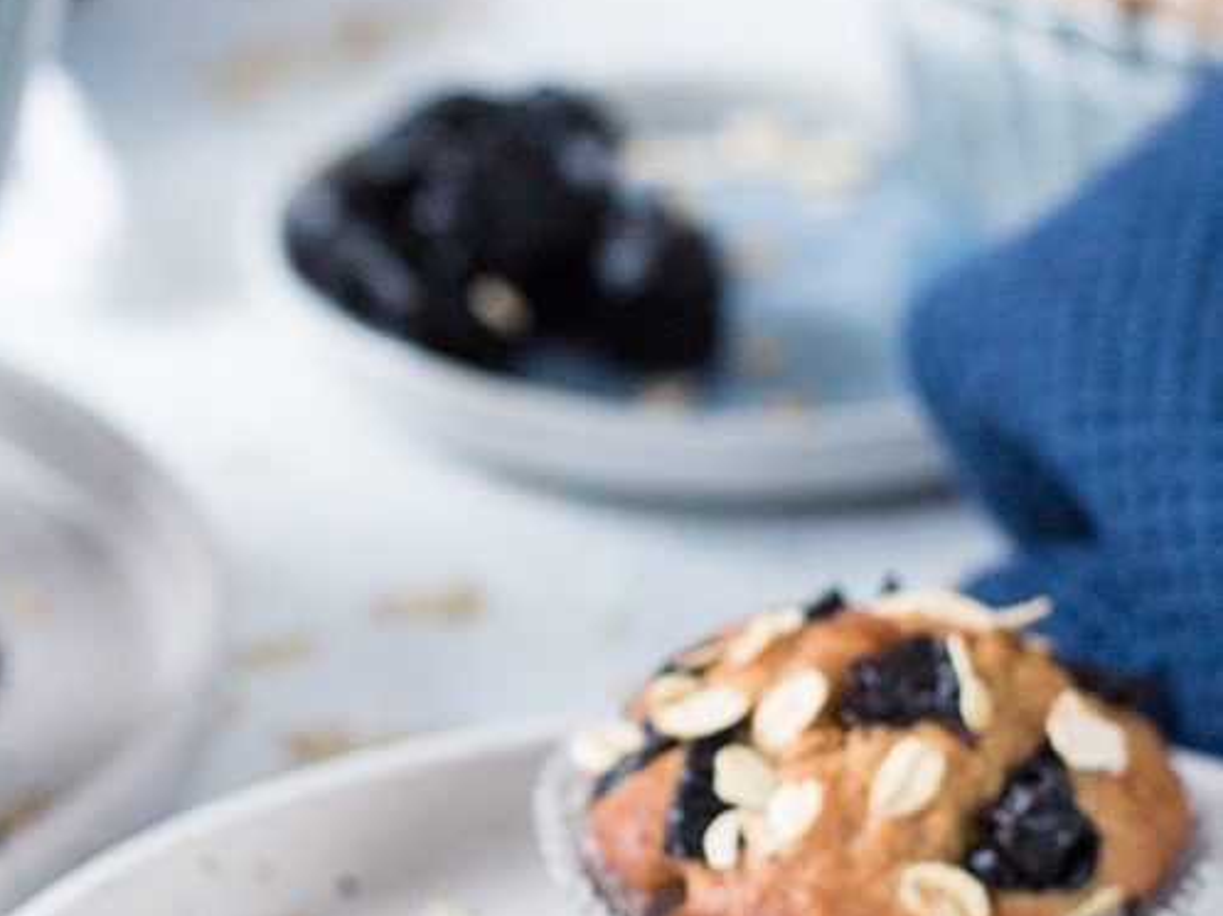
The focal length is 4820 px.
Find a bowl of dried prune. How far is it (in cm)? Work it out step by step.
Pixel: (621, 284)
Edge pixels: (254, 225), (899, 331)
Apparent size = √((899 - 254)² + (331 - 225)²) = 654 px
True size ≈ 9.4 cm
Depth = focal length · true size / apparent size = 4820 · 9.4 / 654 = 69.3 cm
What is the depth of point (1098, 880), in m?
0.535
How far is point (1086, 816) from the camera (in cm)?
53.5
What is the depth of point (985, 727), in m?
0.539
